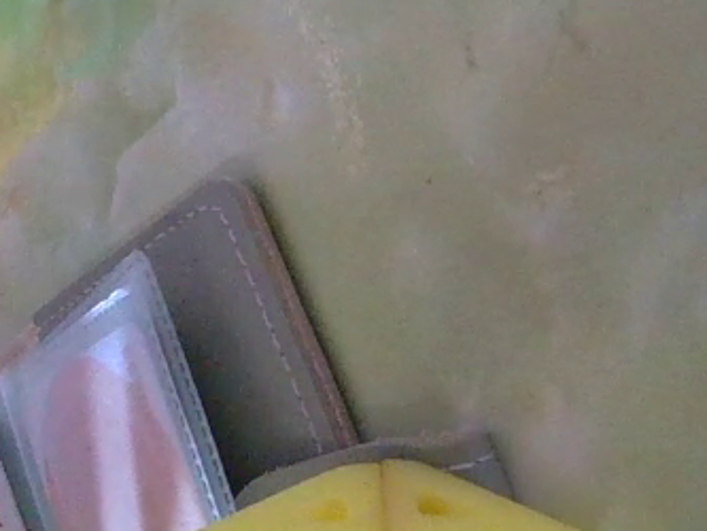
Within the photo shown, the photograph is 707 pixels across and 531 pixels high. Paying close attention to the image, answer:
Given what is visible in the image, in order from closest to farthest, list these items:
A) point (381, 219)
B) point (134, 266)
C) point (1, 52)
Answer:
point (381, 219) → point (134, 266) → point (1, 52)

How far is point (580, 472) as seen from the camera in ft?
0.277

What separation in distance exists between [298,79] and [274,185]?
0.014 m

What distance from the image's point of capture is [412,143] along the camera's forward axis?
0.296 ft

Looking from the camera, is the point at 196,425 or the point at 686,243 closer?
the point at 686,243

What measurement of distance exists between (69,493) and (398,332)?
0.067m

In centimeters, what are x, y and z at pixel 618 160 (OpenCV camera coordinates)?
(2.4, -1.0, 7.5)

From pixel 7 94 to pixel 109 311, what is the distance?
56mm

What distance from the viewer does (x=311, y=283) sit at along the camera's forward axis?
0.105 m

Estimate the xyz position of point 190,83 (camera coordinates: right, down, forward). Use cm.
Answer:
(-2.3, -2.5, 11.4)

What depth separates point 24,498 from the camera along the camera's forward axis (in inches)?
5.72

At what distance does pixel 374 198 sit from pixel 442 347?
0.018 meters

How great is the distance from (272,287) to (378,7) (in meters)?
0.038

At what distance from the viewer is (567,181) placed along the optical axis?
7.9cm

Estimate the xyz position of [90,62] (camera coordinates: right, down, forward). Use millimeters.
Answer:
(-42, -32, 129)

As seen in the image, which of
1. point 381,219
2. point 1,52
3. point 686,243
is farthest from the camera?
point 1,52

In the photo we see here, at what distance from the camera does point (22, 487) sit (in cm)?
14.5

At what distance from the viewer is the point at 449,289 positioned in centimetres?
9.1

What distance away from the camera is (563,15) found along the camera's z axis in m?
0.076

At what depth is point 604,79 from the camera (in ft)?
0.243

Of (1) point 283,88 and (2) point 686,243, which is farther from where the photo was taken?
(1) point 283,88
